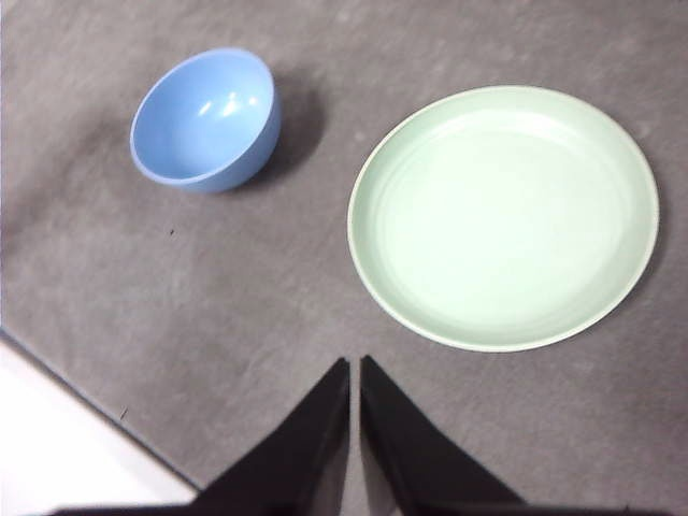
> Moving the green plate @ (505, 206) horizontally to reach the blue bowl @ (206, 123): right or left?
Left
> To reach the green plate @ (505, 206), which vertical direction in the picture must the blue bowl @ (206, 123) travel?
Down
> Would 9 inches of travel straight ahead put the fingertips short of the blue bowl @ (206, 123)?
Yep
